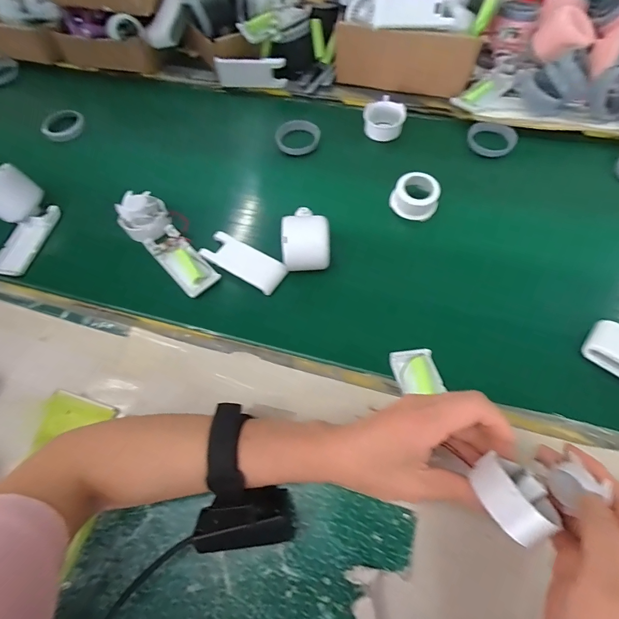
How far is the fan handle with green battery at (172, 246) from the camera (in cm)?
43.5
